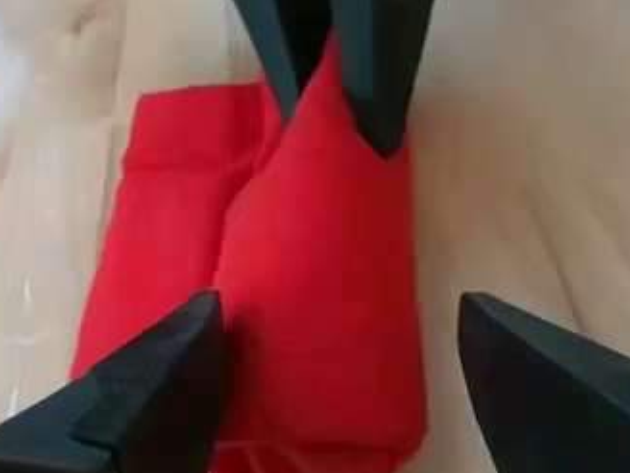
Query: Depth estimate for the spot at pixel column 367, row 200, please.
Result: 12.3 cm
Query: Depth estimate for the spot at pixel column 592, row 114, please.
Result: 16.3 cm
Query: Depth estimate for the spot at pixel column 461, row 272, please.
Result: 14.9 cm
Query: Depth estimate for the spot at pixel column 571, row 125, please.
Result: 16.3 cm
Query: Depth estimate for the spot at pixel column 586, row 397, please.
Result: 7.1 cm
